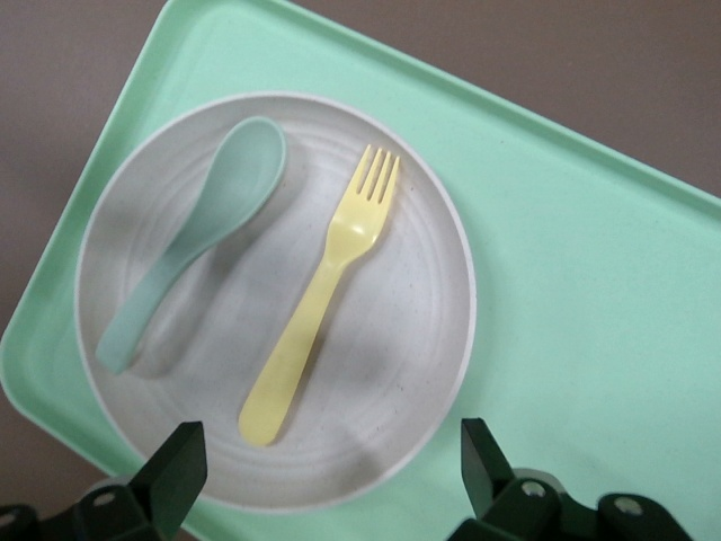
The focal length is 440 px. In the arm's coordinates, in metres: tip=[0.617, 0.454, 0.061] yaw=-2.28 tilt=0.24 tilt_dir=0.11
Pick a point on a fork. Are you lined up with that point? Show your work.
Fork: at (321, 294)
Going straight down, the gripper lands at: (360, 396)
Offset right in the picture: about -0.017 m
Offset up in the picture: about 0.052 m
Picture right, in the arm's axes = (cos(yaw), sin(yaw)) = (cos(-2.28), sin(-2.28)) = (-0.651, -0.759)
Picture up, in the arm's axes = (-sin(yaw), cos(yaw)) = (0.759, -0.651)
Move = offset right * picture right + offset up * picture up = -0.017 * (-0.651, -0.759) + 0.052 * (0.759, -0.651) = (0.051, -0.021) m
Target = tip + move = (0.617, 0.454) + (0.051, -0.021) = (0.668, 0.433) m
Length of the move = sqrt(0.051^2 + (-0.021)^2) = 0.055 m
Lined up (within 0.02 m)? 0.055 >= 0.02, so no
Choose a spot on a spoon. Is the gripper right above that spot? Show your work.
Spoon: at (190, 241)
Going straight down, the gripper lands at: (360, 396)
Offset right in the picture: about -0.078 m
Offset up in the picture: about 0.078 m
Picture right, in the arm's axes = (cos(yaw), sin(yaw)) = (cos(-2.28), sin(-2.28)) = (-0.651, -0.759)
Picture up, in the arm's axes = (-sin(yaw), cos(yaw)) = (0.759, -0.651)
Move = offset right * picture right + offset up * picture up = -0.078 * (-0.651, -0.759) + 0.078 * (0.759, -0.651) = (0.110, 0.008) m
Target = tip + move = (0.617, 0.454) + (0.110, 0.008) = (0.727, 0.462) m
Length of the move = sqrt(0.110^2 + 0.008^2) = 0.110 m
Lined up (within 0.02 m)? 0.110 >= 0.02, so no
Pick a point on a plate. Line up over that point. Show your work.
Plate: at (394, 396)
Going straight down, the gripper lands at: (360, 396)
Offset right in the picture: about 0.017 m
Offset up in the picture: about 0.002 m
Picture right, in the arm's axes = (cos(yaw), sin(yaw)) = (cos(-2.28), sin(-2.28)) = (-0.651, -0.759)
Picture up, in the arm's axes = (-sin(yaw), cos(yaw)) = (0.759, -0.651)
Move = offset right * picture right + offset up * picture up = 0.017 * (-0.651, -0.759) + 0.002 * (0.759, -0.651) = (-0.010, -0.014) m
Target = tip + move = (0.617, 0.454) + (-0.010, -0.014) = (0.607, 0.440) m
Length of the move = sqrt((-0.010)^2 + (-0.014)^2) = 0.017 m
Already lined up (within 0.02 m)? 0.017 < 0.02, so yes
